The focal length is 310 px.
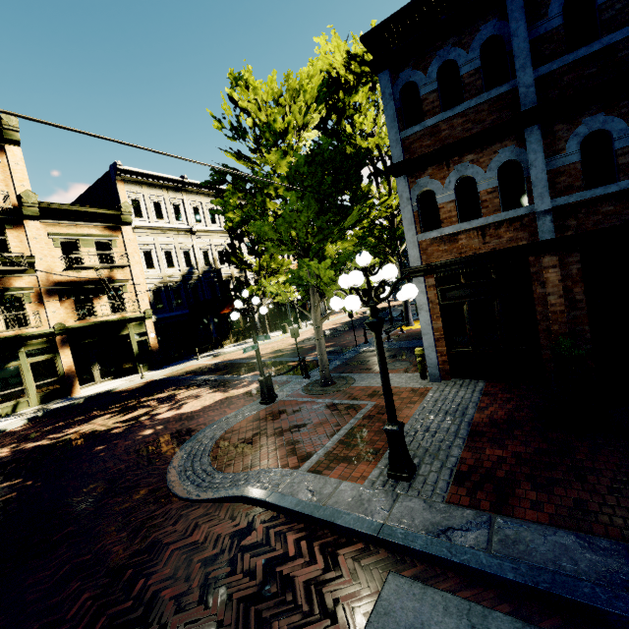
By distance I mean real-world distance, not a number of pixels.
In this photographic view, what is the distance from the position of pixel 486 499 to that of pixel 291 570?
2.77 m

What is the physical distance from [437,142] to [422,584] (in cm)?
906

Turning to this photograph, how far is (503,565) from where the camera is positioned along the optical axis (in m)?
3.33

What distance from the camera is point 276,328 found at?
1262 inches

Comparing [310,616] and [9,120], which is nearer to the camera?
[310,616]

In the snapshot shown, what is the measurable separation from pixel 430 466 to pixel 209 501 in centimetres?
393

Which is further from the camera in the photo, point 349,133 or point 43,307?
point 43,307

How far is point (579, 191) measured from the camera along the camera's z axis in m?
6.82

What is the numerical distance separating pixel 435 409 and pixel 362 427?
1785mm

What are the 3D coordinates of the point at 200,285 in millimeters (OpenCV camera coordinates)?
(-9559, -2442, 26484)

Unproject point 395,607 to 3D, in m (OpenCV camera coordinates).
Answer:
(0.84, 3.03, 3.24)

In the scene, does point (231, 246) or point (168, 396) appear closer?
point (168, 396)

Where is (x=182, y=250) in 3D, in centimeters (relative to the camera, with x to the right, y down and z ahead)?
(-1067, -520, 2539)

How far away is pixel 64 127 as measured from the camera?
259 centimetres

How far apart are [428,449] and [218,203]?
27.4 ft

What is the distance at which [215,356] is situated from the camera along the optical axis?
76.6 ft

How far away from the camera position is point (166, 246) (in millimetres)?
24266

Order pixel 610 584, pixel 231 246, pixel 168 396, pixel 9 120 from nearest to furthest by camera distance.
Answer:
pixel 610 584
pixel 168 396
pixel 9 120
pixel 231 246

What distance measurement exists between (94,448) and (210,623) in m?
8.20

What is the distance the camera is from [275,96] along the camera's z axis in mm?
9539

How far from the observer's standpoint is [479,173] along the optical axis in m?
7.78

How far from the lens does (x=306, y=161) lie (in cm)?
902

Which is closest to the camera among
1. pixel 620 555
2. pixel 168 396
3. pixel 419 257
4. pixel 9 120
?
pixel 620 555
